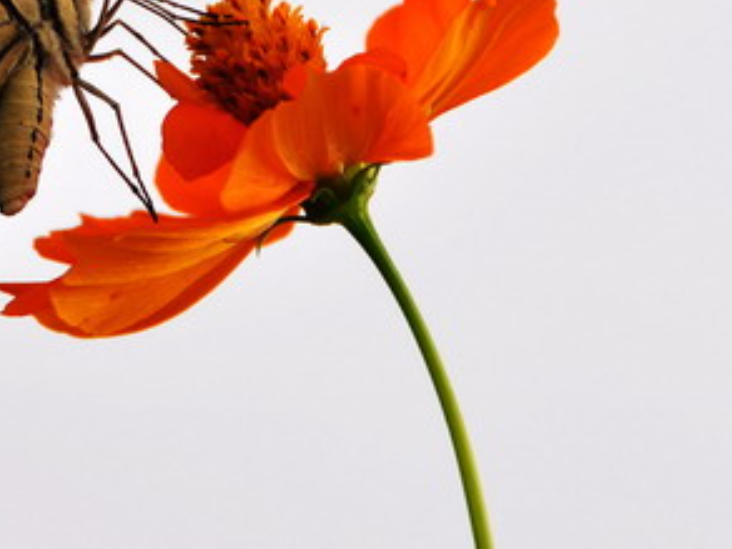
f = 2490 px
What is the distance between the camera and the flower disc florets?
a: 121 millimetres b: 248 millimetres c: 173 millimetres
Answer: b: 248 millimetres
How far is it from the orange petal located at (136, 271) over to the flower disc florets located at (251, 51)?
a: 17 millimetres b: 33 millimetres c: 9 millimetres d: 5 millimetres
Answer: b: 33 millimetres
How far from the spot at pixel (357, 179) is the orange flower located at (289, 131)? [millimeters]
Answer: 9 millimetres
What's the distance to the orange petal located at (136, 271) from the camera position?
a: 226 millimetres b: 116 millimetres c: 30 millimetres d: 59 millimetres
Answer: a: 226 millimetres
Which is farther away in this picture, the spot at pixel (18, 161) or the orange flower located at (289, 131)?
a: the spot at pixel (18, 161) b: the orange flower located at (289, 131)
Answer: a: the spot at pixel (18, 161)
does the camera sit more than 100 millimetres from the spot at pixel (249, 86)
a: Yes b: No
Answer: a: Yes
